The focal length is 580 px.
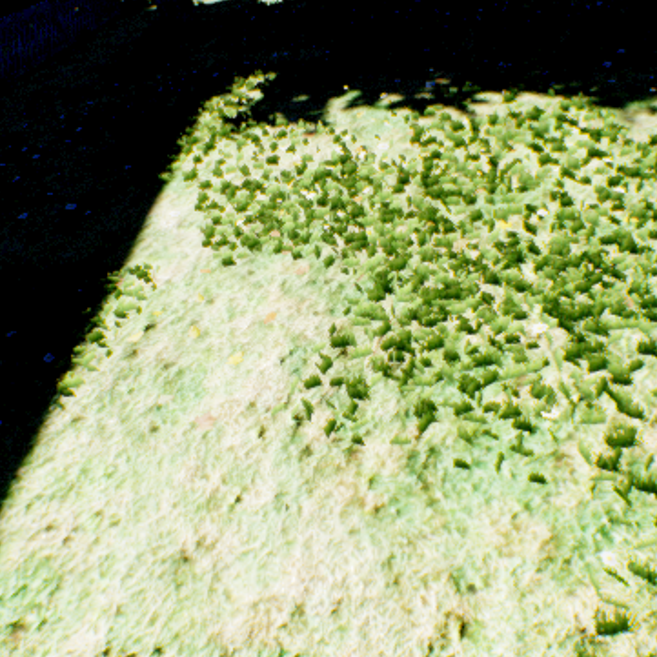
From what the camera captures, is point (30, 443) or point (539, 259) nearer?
point (30, 443)

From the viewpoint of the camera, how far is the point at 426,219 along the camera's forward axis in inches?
152

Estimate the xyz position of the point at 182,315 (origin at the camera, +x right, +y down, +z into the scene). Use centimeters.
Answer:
(-90, -9, 355)

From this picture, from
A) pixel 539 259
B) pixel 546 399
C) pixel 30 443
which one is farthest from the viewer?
pixel 539 259

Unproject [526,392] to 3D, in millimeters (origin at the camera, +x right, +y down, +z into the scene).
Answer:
(863, 270, 2605)

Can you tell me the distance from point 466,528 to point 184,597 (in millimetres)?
1038

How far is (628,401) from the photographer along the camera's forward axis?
95.6 inches

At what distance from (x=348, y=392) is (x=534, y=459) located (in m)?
0.85

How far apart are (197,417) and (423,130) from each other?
3.50m

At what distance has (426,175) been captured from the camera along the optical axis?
4422 millimetres

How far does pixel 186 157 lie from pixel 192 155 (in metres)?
0.13

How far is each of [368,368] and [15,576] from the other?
5.66ft

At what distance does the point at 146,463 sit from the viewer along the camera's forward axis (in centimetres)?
266

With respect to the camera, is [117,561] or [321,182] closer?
[117,561]

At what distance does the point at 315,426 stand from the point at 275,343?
0.68 m

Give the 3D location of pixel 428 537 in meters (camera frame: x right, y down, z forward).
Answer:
(0.35, 0.74, 2.15)

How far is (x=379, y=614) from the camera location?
6.47ft

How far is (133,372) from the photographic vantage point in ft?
10.5

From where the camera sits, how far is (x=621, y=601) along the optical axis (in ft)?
6.18

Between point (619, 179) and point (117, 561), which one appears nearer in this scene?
point (117, 561)

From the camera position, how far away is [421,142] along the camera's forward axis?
490cm

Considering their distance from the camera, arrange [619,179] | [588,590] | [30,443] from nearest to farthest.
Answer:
1. [588,590]
2. [30,443]
3. [619,179]

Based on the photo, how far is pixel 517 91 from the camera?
5569mm
